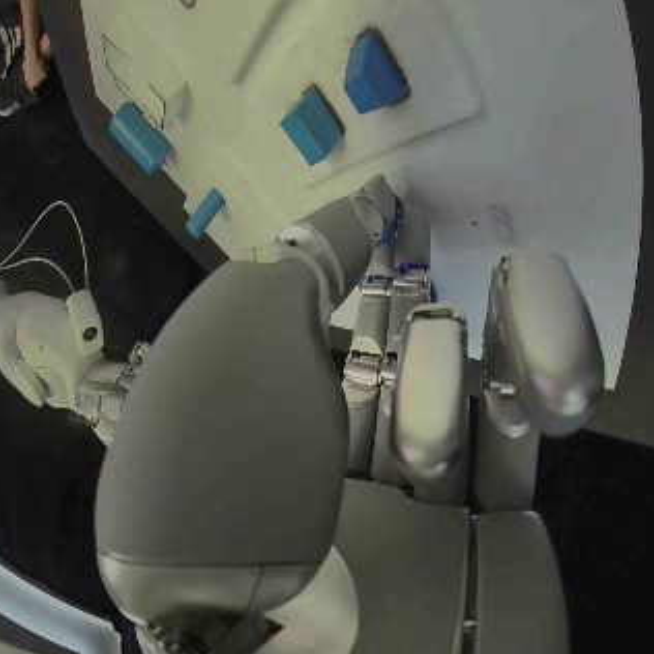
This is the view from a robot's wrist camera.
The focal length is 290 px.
Please report the distance between the lens and the spot at (x=483, y=257).
[A] 7.3 centimeters
[B] 3.9 centimeters
[C] 13.6 centimeters
[D] 25.3 centimeters
Answer: C
Please report the distance between the lens and the spot at (x=371, y=123).
[A] 16.3 centimeters
[B] 10.7 centimeters
Answer: B
Please report the distance between the lens and the spot at (x=551, y=216).
[A] 3.4 centimeters
[B] 9.2 centimeters
[C] 15.1 centimeters
[D] 5.6 centimeters
Answer: B
Please report the distance between the lens and the spot at (x=528, y=187).
[A] 15.8 centimeters
[B] 9.1 centimeters
Answer: B
Please report the distance between the lens and the spot at (x=299, y=1).
[A] 8.1 centimeters
[B] 4.6 centimeters
Answer: A
Please report the distance between the lens and the spot at (x=489, y=94).
[A] 7.4 centimeters
[B] 33.0 centimeters
[C] 20.1 centimeters
[D] 12.2 centimeters
Answer: A
Checking: how far is the spot at (x=257, y=75) from the spot at (x=528, y=187)?
[A] 25.5 centimeters
[B] 7.2 centimeters
[C] 3.8 centimeters
[D] 13.6 centimeters
Answer: D
What distance separates the spot at (x=257, y=75) from the camera?
[A] 6.2 centimeters
[B] 12.3 centimeters
Answer: B
